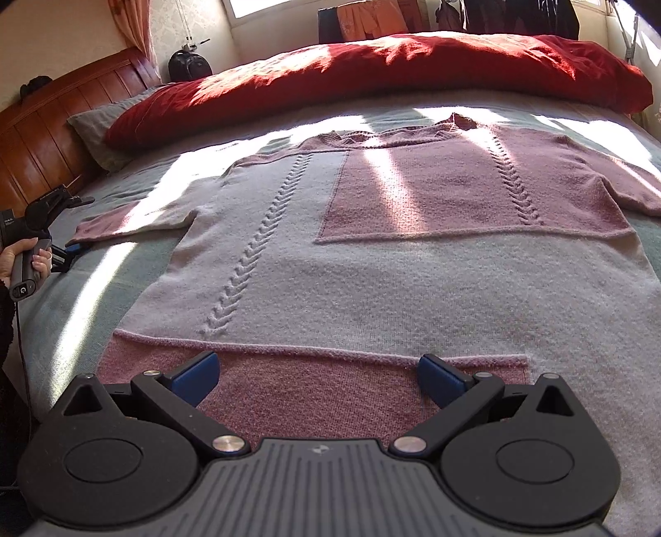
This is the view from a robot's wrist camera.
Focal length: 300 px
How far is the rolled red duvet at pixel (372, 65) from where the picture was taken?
About 56.2 centimetres
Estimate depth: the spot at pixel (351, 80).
About 59.2 centimetres
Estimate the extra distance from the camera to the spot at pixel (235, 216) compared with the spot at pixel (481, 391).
About 23.6 centimetres
